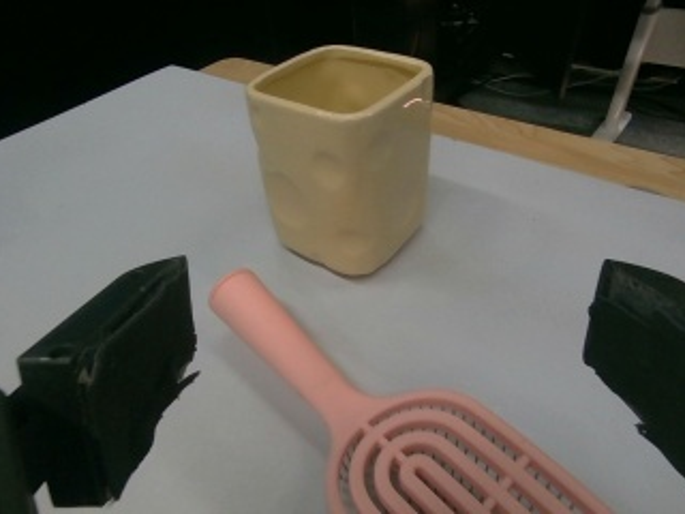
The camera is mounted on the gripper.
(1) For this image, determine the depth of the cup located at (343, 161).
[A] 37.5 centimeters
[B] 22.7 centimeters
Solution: B
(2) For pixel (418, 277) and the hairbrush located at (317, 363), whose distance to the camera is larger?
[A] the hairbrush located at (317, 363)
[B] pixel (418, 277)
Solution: B
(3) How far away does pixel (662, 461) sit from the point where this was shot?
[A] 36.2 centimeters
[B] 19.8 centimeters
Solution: B
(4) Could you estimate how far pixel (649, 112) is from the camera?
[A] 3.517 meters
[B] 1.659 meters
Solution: B
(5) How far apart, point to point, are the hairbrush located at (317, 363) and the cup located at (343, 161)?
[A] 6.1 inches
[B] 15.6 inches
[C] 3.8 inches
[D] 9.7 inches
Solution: C
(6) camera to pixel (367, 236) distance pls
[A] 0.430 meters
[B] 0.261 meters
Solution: B
